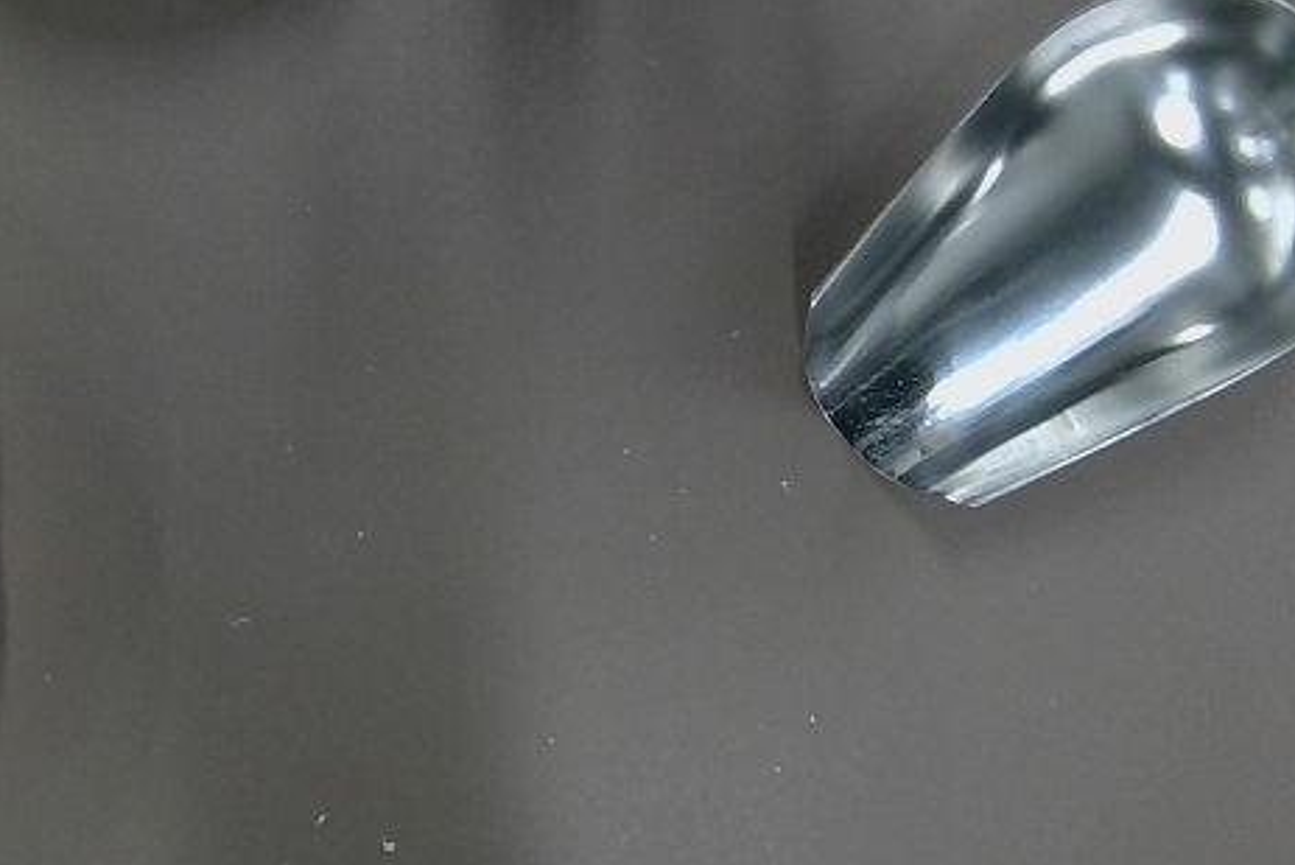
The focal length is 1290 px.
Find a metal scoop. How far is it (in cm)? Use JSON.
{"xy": [1156, 208], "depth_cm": 33.0}
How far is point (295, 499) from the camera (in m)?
0.349
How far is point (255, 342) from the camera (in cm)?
35.0
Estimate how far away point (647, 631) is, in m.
0.349
